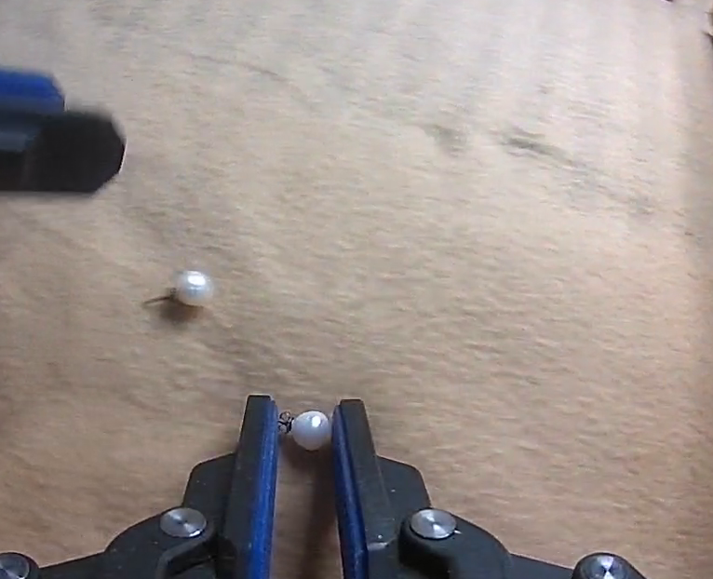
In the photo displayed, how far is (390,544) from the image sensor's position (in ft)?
0.262

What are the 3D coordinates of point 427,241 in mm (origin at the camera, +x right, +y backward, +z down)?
(19, -153, -13)

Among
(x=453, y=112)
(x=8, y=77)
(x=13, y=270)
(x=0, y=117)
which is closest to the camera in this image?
(x=0, y=117)

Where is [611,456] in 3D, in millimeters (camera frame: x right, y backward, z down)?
(64, -129, 42)

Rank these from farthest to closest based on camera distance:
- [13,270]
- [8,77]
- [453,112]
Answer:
[453,112] → [13,270] → [8,77]

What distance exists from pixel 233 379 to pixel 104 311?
0.039 m

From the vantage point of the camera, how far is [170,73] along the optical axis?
6.97 inches

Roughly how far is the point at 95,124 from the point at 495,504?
0.119m

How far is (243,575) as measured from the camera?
73mm

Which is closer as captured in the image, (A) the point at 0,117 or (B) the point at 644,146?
(A) the point at 0,117

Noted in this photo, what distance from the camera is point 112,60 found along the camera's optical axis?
17.9 cm

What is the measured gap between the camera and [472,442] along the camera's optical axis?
129 millimetres

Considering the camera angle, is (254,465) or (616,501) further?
(616,501)

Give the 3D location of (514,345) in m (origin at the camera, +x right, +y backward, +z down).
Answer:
(0.040, -0.141, 0.014)

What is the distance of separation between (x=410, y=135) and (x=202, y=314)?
0.083m

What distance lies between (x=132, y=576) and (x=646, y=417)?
12.6cm

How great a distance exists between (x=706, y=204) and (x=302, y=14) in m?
0.161

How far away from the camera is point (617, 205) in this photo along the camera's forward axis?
0.165 metres

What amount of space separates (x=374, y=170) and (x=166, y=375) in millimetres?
81

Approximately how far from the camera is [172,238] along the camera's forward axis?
148 mm

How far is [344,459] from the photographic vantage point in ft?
0.335

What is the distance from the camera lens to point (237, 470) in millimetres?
94

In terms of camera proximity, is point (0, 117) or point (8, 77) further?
point (8, 77)
